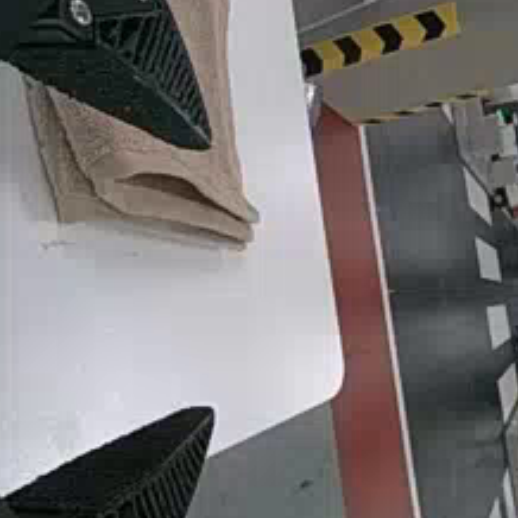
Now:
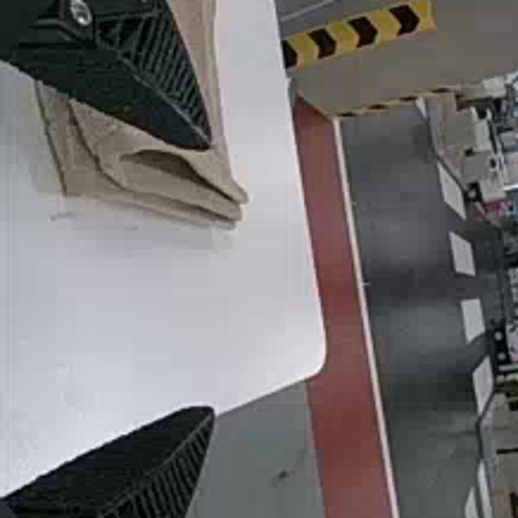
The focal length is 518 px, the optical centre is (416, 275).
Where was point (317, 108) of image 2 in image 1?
[342, 115]
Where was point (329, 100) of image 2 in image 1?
[354, 108]
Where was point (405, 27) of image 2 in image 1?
[430, 33]
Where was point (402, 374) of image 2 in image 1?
[427, 382]
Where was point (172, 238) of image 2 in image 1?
[177, 263]
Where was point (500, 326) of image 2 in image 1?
out of view
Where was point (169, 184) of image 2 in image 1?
[172, 206]
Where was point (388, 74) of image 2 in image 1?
[413, 81]
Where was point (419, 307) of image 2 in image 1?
[444, 314]
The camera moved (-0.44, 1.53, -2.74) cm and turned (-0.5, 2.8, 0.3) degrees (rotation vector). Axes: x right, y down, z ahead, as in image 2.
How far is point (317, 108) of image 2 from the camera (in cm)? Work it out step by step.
Same point in image 1: (342, 115)
Lens distortion: small
Without the rotation = (342, 115) rotated by (0.5, -2.8, -0.3) degrees = (315, 109)
Disparity in x = 315 − 317 = -2 px, too small to triangulate
Depth ≈ 290.9 cm
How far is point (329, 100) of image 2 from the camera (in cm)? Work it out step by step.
Same point in image 1: (354, 108)
Lens distortion: small
Without the rotation = (354, 108) rotated by (0.5, -2.8, -0.3) degrees = (327, 102)
Disparity in x = 327 − 329 = -2 px, too small to triangulate
Depth ≈ 279.2 cm
